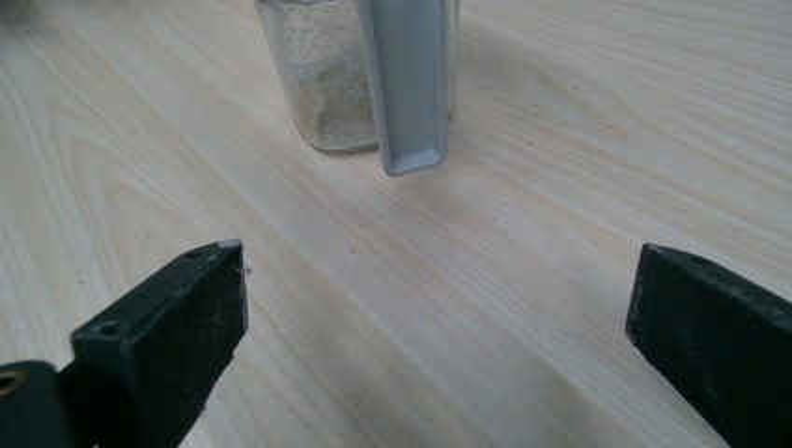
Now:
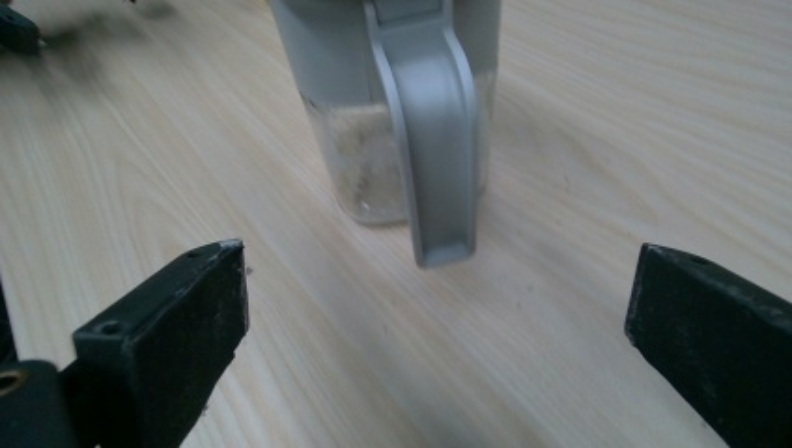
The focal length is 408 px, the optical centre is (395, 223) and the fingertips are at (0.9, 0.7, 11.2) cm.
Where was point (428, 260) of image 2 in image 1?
[397, 169]
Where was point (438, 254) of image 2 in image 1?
[407, 162]
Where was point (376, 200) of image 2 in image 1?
[340, 131]
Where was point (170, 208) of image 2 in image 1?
[113, 148]
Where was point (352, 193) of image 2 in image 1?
[314, 122]
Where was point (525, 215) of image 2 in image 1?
[495, 138]
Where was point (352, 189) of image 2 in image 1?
[314, 118]
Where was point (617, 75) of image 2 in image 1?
[579, 14]
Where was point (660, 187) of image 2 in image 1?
[627, 108]
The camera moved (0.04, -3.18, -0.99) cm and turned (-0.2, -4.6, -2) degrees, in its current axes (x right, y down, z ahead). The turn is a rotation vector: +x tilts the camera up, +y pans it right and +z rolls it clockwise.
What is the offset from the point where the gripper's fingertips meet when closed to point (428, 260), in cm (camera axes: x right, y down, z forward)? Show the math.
In image 1: (397, 169)
Lens distortion: small
Corrected for the turn = (397, 169) rotated by (0.2, 4.6, 2) degrees = (432, 168)
Disparity in y = 168 − 260 = -92 px
Pixels from centre = 168 − 223 = -55 px
Depth = (focal length × move down − pixels from centre × move ahead) / disparity = (408 × (-3.18) − (-55) × (-0.99)) / (-92) = (-1297.44 − 54.45) / (-92) = -1351.89 / (-92) = 14.7 cm
Right of the camera = (x − centre x) × depth / focal length = (428 − 395) × 14.7 / 408 = 1.2 cm
Down from the camera = (y − centre y) × depth / focal length = (260 − 223) × 14.7 / 408 = 1.3 cm
From the fingertips = (right, down, depth) − fingertips = (1.2, 1.3, 14.7) − (0.9, 0.7, 11.2) = (0.3, 0.6, 3.5) cm
Would the fingertips close on that exact spot? no
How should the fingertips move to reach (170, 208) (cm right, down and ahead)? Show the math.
In image 1: (113, 148)
Lens distortion: small
Corrected for the turn = (113, 148) rotated by (0.2, 4.6, 2) degrees = (161, 142)
Disparity in y = 142 − 208 = -66 px
Pixels from centre = 142 − 223 = -81 px
Depth = (focal length × move down − pixels from centre × move ahead) / disparity = (408 × (-3.18) − (-81) × (-0.99)) / (-66) = (-1297.44 − 80.19) / (-66) = -1377.63 / (-66) = 20.9 cm
Right of the camera = (x − centre x) × depth / focal length = (170 − 395) × 20.9 / 408 = -11.5 cm
Down from the camera = (y − centre y) × depth / focal length = (208 − 223) × 20.9 / 408 = -0.8 cm
From the fingertips = (right, down, depth) − fingertips = (-11.5, -0.8, 20.9) − (0.9, 0.7, 11.2) = (-12.4, -1.5, 9.7) cm
Would the fingertips close on that exact spot? no
